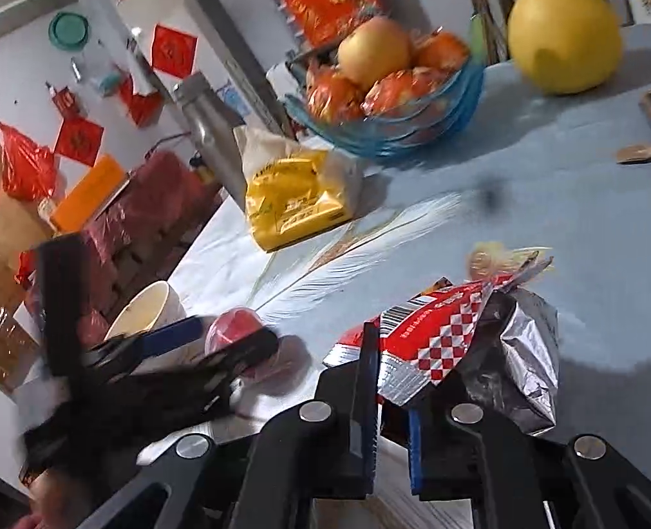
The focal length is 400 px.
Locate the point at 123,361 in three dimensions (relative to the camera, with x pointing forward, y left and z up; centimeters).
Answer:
(23.2, 13.4, -6.4)

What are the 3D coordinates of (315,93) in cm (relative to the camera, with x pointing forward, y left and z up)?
(41.9, 1.5, 19.0)

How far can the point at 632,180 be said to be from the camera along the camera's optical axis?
212 mm

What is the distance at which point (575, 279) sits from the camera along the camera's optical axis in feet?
0.64

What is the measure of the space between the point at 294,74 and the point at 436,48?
1.81 metres

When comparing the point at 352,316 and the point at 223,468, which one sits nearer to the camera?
the point at 223,468

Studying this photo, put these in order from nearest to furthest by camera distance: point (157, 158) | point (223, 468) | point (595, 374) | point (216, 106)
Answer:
point (223, 468) → point (595, 374) → point (216, 106) → point (157, 158)

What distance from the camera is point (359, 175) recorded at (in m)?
0.42

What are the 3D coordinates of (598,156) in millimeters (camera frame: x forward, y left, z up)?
(250, -212, 84)

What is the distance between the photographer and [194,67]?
86.02 inches

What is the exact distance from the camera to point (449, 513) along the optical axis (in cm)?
15.1

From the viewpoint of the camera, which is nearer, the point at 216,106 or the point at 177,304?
the point at 177,304

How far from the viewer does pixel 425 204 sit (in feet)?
1.11

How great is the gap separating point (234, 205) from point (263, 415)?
17.77 inches

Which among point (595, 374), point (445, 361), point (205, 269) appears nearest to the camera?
point (445, 361)

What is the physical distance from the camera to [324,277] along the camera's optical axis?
1.138 feet

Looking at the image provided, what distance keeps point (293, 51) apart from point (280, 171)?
2.24 metres

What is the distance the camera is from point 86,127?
2335 mm

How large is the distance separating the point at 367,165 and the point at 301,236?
5.05 inches

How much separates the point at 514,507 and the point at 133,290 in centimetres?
180.2

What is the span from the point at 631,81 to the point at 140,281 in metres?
1.81

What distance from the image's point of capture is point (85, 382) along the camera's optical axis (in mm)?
157
